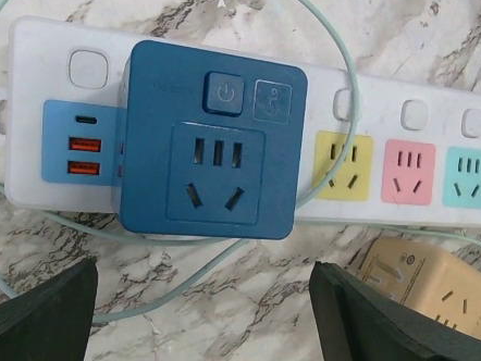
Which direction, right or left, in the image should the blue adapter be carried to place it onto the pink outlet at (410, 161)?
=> right
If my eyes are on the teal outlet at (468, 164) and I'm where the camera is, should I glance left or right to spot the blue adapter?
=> left
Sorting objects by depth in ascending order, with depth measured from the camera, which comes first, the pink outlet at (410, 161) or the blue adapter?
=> the blue adapter
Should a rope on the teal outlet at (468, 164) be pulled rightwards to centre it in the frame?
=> no
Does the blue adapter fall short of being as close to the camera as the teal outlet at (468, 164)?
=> no
